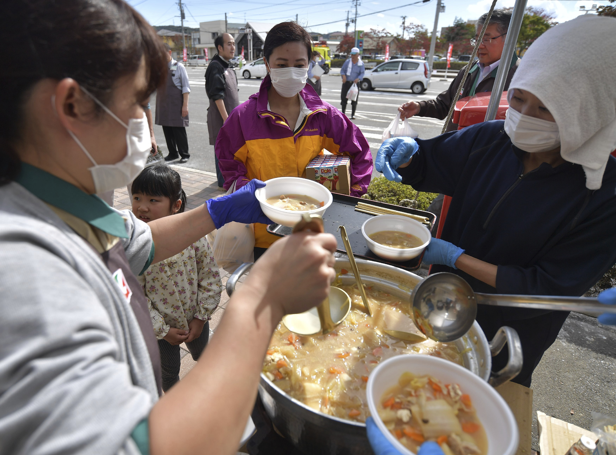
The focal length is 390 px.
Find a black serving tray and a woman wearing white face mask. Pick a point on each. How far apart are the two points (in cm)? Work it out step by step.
Black serving tray: pixel (355, 227), depth ≈ 97.2 cm
Woman wearing white face mask: pixel (288, 125), depth ≈ 118.7 cm
Gap in the image plane ≈ 35.5 cm
Depth gap = 118.7 − 97.2 = 21.5 cm
Total distance = √(gap in the image plane² + depth gap²) = √(35.5² + 21.5²) = 41.5 cm
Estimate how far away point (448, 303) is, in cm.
68.2
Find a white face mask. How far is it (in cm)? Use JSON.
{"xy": [128, 162], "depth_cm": 52.2}
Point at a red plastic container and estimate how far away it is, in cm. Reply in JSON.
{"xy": [467, 119], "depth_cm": 129.9}
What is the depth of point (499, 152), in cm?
86.4
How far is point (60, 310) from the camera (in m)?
0.383
